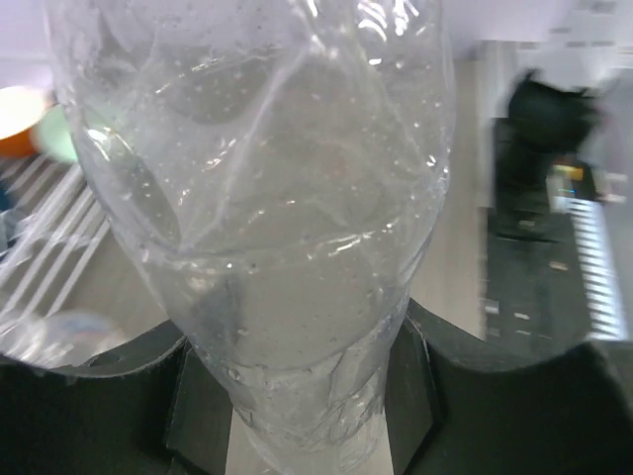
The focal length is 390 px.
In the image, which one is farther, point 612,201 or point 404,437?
point 612,201

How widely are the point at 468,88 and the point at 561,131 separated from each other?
27.1cm

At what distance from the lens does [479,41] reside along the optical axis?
65.5 centimetres

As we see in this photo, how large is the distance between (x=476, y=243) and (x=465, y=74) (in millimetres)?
332

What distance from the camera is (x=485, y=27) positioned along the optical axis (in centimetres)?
63.5

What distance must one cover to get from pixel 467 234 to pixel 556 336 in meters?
0.138

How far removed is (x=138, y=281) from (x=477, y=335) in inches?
14.39

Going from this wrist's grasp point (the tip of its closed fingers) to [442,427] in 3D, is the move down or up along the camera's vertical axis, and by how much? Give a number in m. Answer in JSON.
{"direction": "down", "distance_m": 0.017}

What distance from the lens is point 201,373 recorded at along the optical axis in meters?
0.093

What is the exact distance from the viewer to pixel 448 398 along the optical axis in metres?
0.069

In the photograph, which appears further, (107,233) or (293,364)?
(107,233)

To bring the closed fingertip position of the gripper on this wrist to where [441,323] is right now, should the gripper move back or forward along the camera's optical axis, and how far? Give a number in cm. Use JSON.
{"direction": "back", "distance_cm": 4.9}

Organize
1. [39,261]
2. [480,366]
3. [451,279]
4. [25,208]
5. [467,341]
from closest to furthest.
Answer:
[480,366], [467,341], [451,279], [39,261], [25,208]

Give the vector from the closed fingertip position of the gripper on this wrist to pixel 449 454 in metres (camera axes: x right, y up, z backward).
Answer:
(0.028, -0.022, 0.077)

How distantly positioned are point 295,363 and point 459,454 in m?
0.034

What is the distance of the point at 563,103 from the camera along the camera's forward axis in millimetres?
349

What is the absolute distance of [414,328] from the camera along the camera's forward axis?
95mm

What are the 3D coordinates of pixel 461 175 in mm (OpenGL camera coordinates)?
(184, 82, -497)

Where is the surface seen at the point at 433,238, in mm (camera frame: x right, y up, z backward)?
(133, 1, -444)

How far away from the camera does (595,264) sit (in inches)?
16.15

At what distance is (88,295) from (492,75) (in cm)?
64.4

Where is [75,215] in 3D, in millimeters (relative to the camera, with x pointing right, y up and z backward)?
(-302, 31, -481)

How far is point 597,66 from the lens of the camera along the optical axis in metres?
0.317

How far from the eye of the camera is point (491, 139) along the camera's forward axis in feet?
1.744

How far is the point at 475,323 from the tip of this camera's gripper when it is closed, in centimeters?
29.1

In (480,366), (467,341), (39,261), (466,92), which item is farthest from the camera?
(466,92)

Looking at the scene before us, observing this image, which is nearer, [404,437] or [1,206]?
[404,437]
